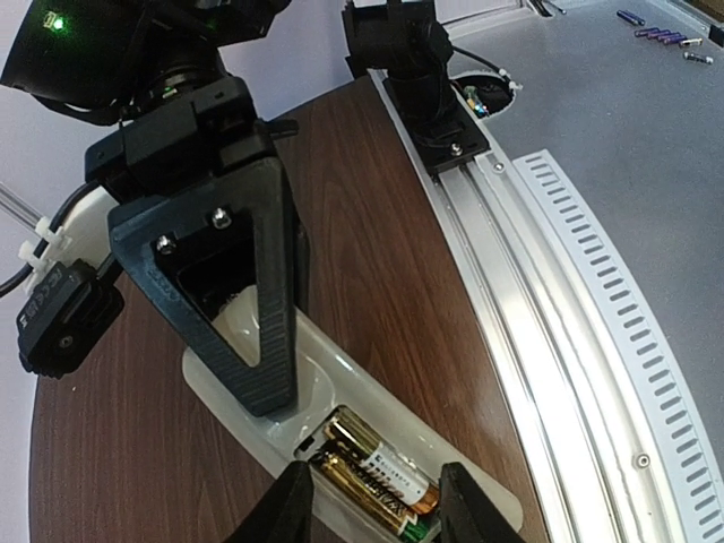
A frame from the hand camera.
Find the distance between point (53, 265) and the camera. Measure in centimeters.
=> 12.3 centimeters
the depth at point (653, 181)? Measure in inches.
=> 10.7 inches
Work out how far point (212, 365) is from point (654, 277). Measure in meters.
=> 0.300 meters
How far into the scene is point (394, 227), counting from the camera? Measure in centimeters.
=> 34.8 centimeters
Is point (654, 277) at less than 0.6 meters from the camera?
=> Yes
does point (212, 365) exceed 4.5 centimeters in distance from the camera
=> Yes
